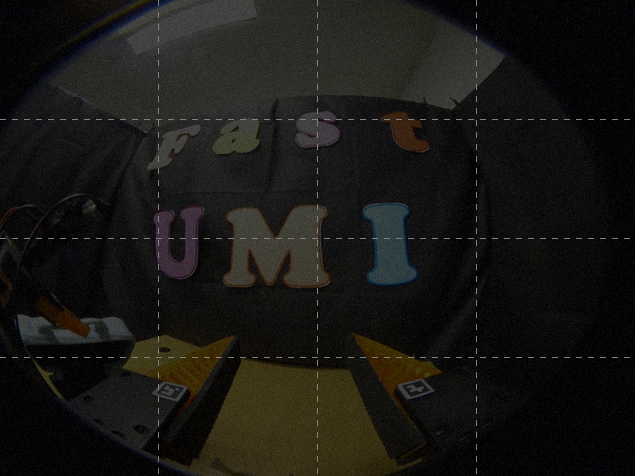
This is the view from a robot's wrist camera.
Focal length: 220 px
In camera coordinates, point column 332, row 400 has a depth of 416 mm.
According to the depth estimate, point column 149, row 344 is 552 mm from the camera.
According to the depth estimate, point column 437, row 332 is 606 mm from the camera.
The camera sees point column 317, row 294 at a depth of 645 mm.
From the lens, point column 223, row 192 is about 742 mm away.
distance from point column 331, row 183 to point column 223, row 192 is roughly 411 mm
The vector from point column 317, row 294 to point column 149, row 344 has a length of 747 mm.
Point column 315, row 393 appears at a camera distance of 455 mm.
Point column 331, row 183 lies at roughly 739 mm from the camera.
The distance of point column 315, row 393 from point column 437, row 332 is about 479 mm.
